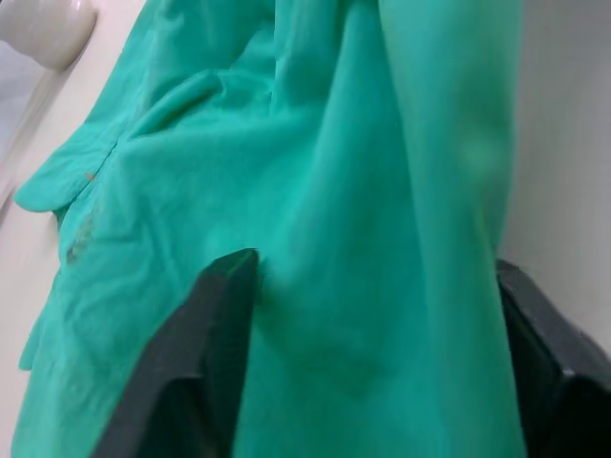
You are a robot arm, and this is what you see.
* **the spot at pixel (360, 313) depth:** 3 inches
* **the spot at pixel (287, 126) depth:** 4 inches
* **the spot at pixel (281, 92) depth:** 4 inches
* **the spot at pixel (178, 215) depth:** 5 inches
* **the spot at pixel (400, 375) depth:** 3 inches
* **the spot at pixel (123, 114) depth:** 11 inches
